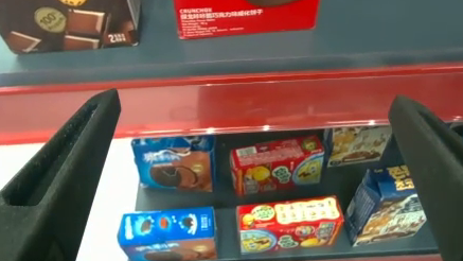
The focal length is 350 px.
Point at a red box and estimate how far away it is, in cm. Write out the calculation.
Position in the image: (294, 224)
Edges: (239, 230), (344, 219)
Apparent span = sqrt((344 - 239)**2 + (230 - 219)**2) = 106 px
Physical span ~ 15.5 cm
Depth = focal length * physical span / apparent span = 350 * 15.5 / 106 = 51.2 cm
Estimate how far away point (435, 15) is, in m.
0.293
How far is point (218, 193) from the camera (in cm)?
62.6
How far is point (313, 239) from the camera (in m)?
0.539
